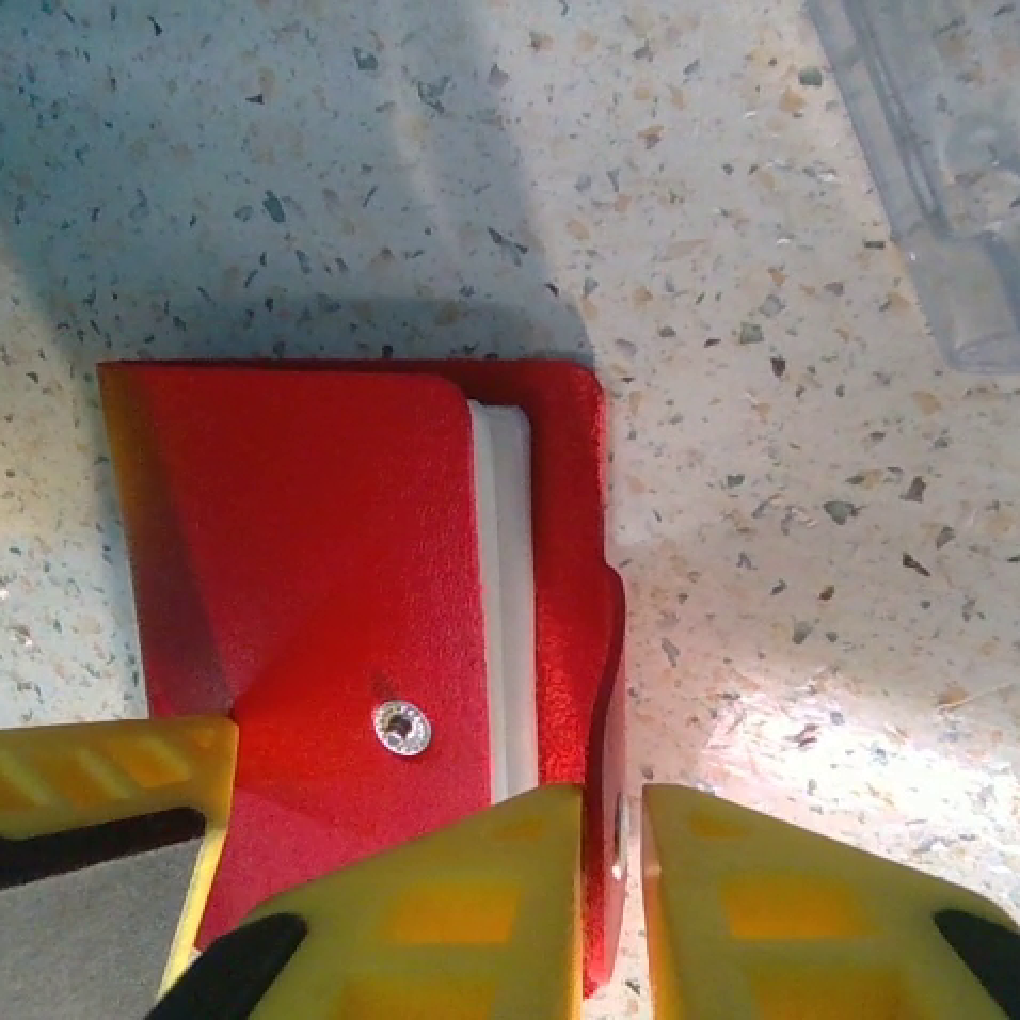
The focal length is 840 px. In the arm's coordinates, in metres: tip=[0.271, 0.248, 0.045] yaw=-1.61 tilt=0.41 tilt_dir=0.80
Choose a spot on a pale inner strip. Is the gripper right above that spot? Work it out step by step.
Pale inner strip: at (502, 572)
Spot straight below the gripper: (684, 703)
Error right in the image ≈ -0.023 m
Error up in the image ≈ 0.022 m
Image right, in the arm's axes = (cos(yaw), sin(yaw)) = (cos(-1.61), sin(-1.61)) = (-0.039, -0.999)
Image up, in the arm's axes = (-sin(yaw), cos(yaw)) = (0.999, -0.039)
Move = error right × image right + error up × image up = -0.023 × (-0.039, -0.999) + 0.022 × (0.999, -0.039) = (0.023, 0.022) m
New position = tip + move = (0.271, 0.248) + (0.023, 0.022) = (0.294, 0.270) m
Distance to move = √(0.023² + 0.022²) = 0.032 m
Lined up (within 0.02 m)? 0.032 ≥ 0.02, so no
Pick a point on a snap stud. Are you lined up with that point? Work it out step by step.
Snap stud: at (404, 728)
Spot straight below the gripper: (684, 703)
Error right in the image ≈ -0.040 m
Error up in the image ≈ -0.003 m
Image right, in the arm's axes = (cos(yaw), sin(yaw)) = (cos(-1.61), sin(-1.61)) = (-0.039, -0.999)
Image up, in the arm's axes = (-sin(yaw), cos(yaw)) = (0.999, -0.039)
Move = error right × image right + error up × image up = -0.040 × (-0.039, -0.999) + (-0.003) × (0.999, -0.039) = (-0.001, 0.040) m
New position = tip + move = (0.271, 0.248) + (-0.001, 0.040) = (0.270, 0.288) m
Distance to move = √((-0.001)² + 0.040²) = 0.040 m
Lined up (within 0.02 m)? 0.040 ≥ 0.02, so no
